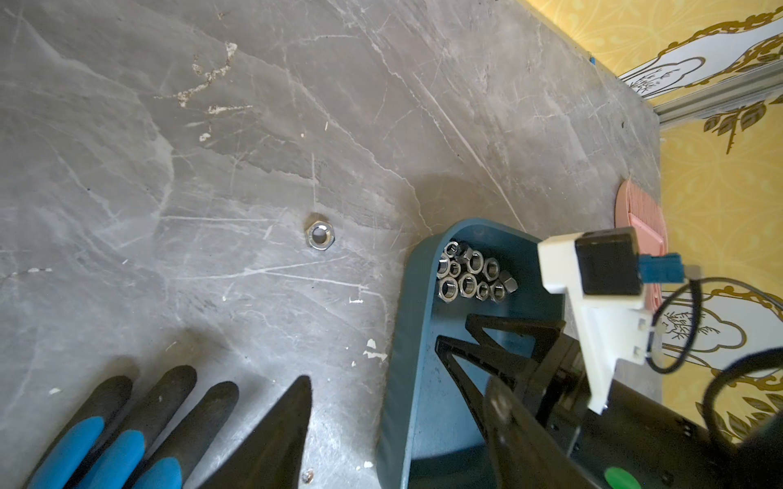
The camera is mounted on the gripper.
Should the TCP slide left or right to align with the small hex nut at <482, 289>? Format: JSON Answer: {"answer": "right"}
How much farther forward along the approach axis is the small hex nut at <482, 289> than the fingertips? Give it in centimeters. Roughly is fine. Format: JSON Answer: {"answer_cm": 18}
